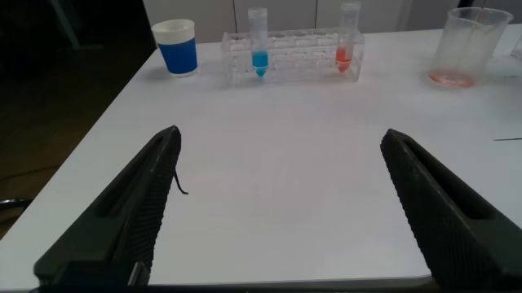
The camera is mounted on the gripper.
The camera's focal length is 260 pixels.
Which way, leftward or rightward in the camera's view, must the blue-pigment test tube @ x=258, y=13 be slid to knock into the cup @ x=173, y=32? Leftward.
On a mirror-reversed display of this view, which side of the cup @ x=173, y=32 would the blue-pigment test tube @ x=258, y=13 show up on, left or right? Left.
